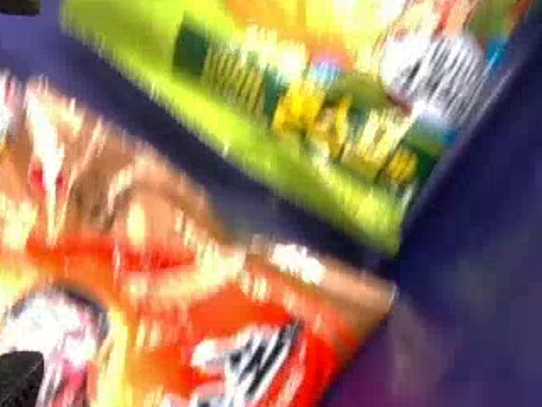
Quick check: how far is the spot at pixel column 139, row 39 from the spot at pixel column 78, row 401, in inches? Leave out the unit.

6.0

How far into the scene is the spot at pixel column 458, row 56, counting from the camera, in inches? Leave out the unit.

11.4

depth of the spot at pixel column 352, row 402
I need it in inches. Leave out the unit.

10.3

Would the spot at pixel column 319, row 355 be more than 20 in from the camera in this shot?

no

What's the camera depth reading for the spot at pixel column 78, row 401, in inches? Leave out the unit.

10.2

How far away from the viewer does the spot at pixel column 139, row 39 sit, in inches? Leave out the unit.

11.6

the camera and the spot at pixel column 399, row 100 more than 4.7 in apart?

yes

